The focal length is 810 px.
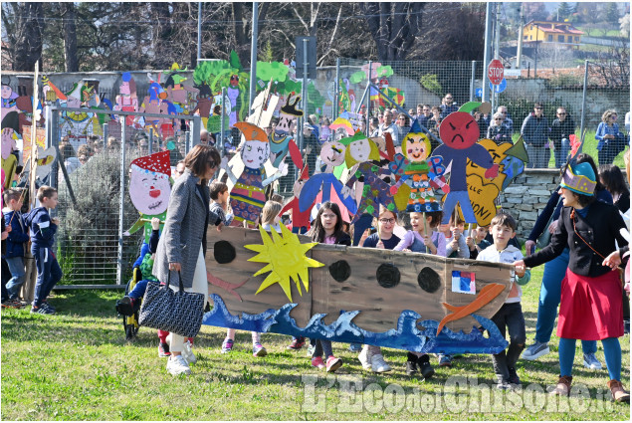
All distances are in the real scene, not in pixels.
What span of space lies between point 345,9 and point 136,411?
33.1m

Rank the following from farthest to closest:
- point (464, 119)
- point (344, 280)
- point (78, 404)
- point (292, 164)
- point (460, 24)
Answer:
point (460, 24)
point (292, 164)
point (464, 119)
point (344, 280)
point (78, 404)

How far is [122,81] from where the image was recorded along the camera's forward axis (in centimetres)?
2577

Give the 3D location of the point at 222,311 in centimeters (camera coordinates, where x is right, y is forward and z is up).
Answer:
(-76, 655, -81)

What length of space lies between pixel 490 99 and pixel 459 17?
814 inches

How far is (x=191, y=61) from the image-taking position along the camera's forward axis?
35750 mm

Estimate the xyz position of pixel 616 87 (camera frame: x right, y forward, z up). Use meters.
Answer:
(6.03, 16.17, 2.49)

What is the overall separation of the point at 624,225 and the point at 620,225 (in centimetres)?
4

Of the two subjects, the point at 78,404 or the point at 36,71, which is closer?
the point at 78,404

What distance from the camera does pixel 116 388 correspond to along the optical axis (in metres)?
5.53

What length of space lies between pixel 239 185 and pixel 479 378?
9.74ft

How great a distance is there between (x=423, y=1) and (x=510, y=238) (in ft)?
80.8

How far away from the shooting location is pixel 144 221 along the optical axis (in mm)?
7543

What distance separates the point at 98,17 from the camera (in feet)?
124

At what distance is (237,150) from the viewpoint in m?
8.06

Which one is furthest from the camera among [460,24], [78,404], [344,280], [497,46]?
[460,24]

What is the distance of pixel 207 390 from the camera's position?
5.54 m

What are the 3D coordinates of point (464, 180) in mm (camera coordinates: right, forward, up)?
(1357, 7379, 282)

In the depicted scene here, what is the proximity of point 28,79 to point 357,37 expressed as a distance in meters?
15.1

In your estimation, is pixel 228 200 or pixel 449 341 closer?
pixel 449 341

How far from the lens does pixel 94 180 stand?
31.8 ft

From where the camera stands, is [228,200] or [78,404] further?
[228,200]

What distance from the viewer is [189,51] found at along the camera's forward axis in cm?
3597
